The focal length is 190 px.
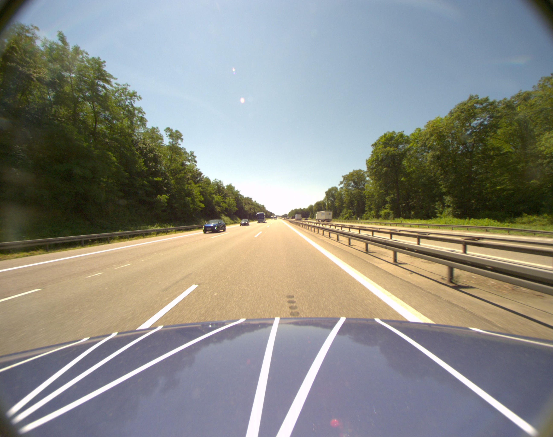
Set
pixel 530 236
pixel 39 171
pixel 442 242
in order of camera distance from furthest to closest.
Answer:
pixel 530 236
pixel 39 171
pixel 442 242

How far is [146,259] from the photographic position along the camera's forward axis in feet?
28.2

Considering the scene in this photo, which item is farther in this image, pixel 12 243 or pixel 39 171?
pixel 39 171

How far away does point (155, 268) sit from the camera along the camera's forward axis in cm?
689

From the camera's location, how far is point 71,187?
54.3 ft

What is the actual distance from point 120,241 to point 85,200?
685 cm

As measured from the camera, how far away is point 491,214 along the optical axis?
3449 cm

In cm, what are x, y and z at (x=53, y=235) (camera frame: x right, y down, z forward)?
(-1547, 99, 1339)

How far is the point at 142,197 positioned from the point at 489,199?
62501 millimetres

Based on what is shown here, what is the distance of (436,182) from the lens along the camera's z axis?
48028 mm

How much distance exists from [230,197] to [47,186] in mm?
61755

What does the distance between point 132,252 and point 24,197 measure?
11.0 meters

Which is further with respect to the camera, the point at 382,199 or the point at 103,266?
the point at 382,199

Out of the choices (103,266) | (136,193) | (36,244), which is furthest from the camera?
(136,193)

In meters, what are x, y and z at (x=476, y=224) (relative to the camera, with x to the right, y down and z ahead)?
(27.27, 0.57, 26.56)

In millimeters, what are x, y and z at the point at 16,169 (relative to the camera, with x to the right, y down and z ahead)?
(-18911, -3736, 14094)

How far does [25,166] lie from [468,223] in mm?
48384

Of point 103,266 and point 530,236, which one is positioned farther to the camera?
point 530,236

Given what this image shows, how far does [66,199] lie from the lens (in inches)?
621

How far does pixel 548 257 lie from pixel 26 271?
50.9ft

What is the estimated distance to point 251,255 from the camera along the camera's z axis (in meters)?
8.59

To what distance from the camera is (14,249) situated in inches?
375

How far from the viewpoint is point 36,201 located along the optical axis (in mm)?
14117
